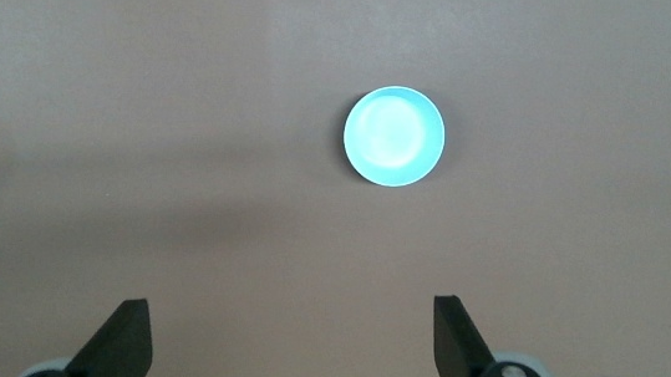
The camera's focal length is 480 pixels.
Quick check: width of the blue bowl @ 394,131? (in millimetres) 121 mm
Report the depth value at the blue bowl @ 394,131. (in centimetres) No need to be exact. 61 cm
